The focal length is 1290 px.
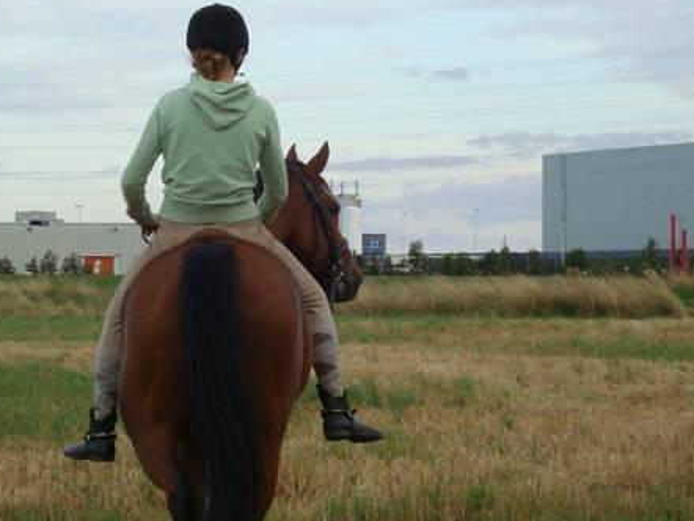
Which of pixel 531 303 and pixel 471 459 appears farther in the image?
pixel 531 303

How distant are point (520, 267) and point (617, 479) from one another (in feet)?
179

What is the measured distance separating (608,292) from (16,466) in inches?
924

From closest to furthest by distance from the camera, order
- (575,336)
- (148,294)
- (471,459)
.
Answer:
1. (148,294)
2. (471,459)
3. (575,336)

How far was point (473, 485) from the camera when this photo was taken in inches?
315

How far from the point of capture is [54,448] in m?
10.1

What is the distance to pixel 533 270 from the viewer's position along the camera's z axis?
57022 mm

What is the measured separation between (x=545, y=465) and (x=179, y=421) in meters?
4.78

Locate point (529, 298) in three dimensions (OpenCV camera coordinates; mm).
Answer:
(4474, 945, 31671)

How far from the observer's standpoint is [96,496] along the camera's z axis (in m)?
8.03

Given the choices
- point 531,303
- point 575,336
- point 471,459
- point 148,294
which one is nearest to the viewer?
point 148,294

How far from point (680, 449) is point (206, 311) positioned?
19.6 ft

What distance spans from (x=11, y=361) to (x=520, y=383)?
7.46 metres

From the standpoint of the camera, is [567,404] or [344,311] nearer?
[567,404]

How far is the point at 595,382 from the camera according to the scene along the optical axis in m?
14.8

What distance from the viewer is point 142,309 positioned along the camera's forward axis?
4.90 metres

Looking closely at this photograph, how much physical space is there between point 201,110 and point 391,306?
28.3m

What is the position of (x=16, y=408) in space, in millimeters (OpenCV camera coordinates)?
(-3181, 1428, 12242)

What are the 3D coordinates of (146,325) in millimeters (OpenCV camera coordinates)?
(-759, 247, 4845)

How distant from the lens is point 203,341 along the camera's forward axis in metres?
4.67

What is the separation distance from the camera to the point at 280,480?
828 centimetres

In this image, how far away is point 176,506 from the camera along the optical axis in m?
4.86

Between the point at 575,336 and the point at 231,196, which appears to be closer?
the point at 231,196
